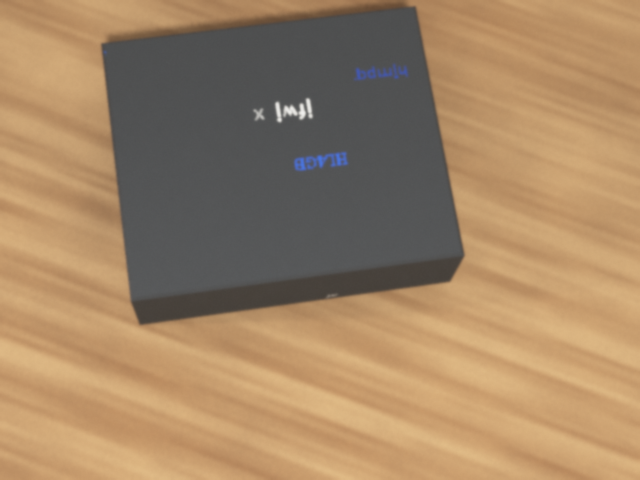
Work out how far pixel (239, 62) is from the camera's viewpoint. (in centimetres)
33.5 cm
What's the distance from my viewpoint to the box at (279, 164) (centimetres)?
32.7 cm
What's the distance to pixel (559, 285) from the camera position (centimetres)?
34.9 cm
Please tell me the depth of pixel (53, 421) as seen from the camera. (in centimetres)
33.1 cm
